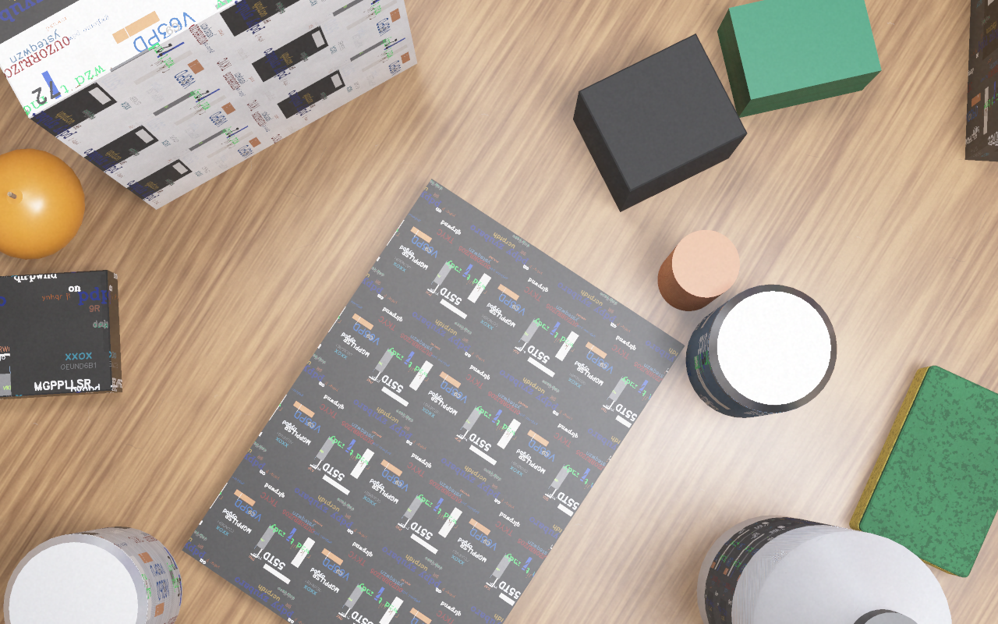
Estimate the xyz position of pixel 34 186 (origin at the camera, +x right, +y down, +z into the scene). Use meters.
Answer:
(-0.256, -0.069, 0.987)

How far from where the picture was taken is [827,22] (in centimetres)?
99.5

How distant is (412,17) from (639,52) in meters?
0.135

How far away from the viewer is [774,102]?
3.345ft

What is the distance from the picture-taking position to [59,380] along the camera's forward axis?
3.302 feet

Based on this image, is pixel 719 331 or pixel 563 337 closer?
pixel 719 331

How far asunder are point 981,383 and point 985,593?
0.394 ft

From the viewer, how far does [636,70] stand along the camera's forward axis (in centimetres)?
96.5

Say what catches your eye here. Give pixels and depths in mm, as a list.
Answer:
- sponge [936, 473]: 995 mm
- cylinder [698, 270]: 950 mm

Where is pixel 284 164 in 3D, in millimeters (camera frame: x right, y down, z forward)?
(-125, -86, 1044)

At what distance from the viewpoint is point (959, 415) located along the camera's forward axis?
99.8cm

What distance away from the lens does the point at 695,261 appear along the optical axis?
0.950 metres

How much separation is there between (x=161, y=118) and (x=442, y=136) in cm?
21.9

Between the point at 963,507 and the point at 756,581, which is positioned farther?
the point at 963,507

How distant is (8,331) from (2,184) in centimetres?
8.4

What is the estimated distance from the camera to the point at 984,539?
99.3cm

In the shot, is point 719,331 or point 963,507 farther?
point 963,507

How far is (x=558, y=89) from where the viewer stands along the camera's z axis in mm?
1048
